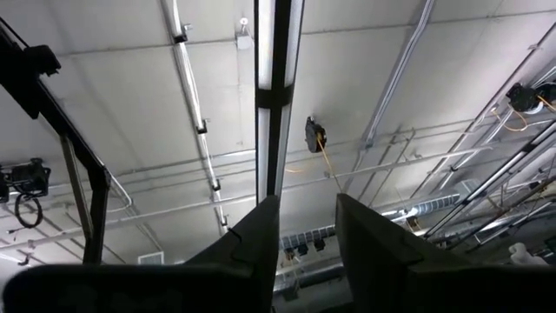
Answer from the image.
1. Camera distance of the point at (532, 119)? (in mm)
3401 mm
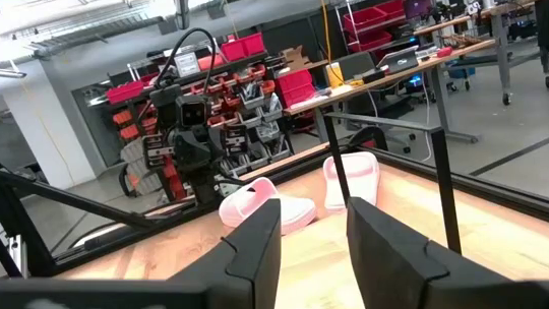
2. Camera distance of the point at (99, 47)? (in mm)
4483 mm
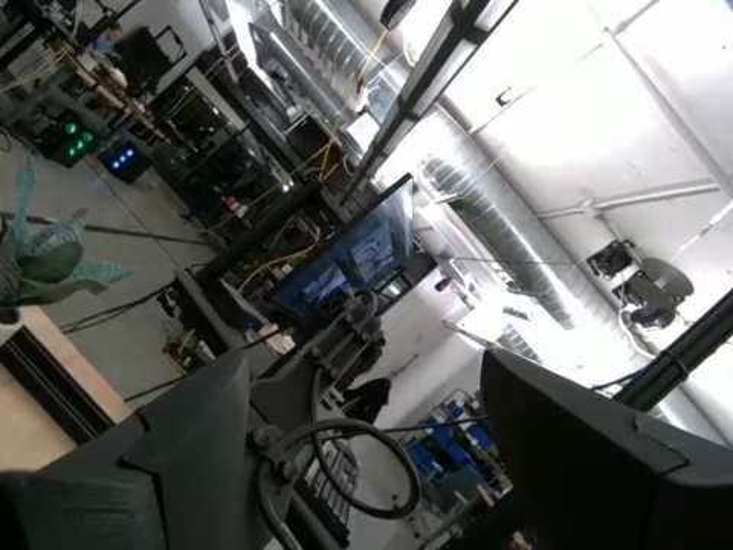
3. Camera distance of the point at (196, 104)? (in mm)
4829 mm
